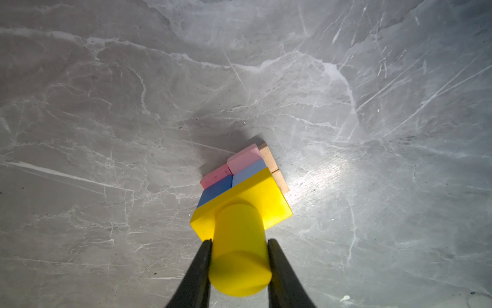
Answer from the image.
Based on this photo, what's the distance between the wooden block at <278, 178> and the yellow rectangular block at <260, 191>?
About 6.7 cm apart.
